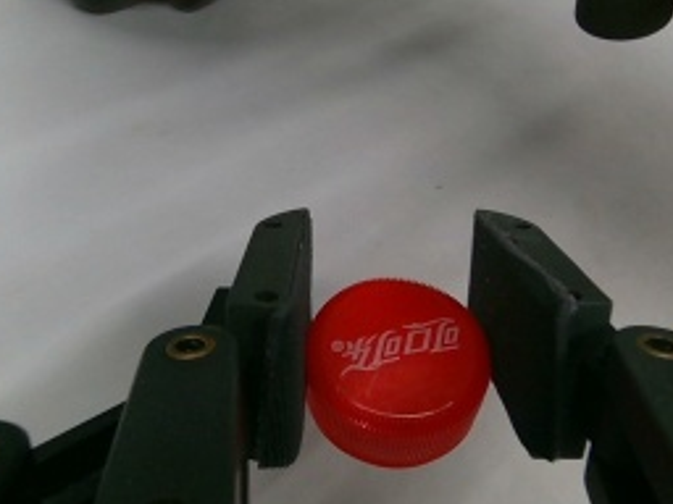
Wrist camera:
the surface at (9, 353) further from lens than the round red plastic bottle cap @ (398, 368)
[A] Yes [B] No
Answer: A
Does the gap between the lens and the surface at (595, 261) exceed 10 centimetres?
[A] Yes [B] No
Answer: A
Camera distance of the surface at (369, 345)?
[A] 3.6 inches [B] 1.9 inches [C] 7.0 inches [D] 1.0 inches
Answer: A
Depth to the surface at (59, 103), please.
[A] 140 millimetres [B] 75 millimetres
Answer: A
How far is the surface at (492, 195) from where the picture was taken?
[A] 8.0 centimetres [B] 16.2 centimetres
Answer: B
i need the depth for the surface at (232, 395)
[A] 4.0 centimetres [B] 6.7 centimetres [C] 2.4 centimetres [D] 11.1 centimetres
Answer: B
